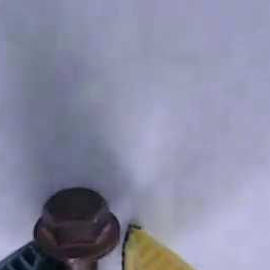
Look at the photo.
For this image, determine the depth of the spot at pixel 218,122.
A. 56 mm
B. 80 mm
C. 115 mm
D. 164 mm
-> C.
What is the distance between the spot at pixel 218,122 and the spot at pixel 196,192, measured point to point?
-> 19 mm
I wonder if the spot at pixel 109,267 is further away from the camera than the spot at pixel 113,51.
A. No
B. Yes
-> B.
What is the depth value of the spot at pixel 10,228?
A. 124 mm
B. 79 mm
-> A.
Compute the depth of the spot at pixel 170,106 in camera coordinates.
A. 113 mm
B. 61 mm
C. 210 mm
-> A.
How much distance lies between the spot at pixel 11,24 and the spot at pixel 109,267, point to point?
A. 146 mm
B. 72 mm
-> B.
